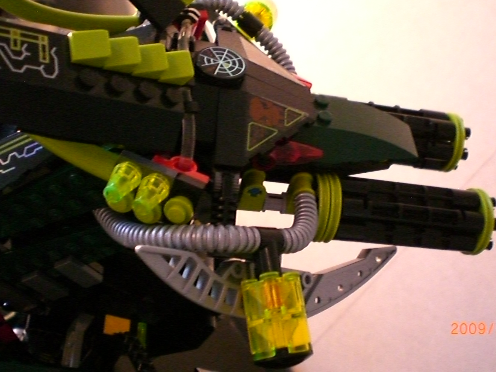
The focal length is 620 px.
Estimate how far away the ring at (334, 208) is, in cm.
21.6
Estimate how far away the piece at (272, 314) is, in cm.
17.1
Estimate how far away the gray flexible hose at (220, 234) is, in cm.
18.2
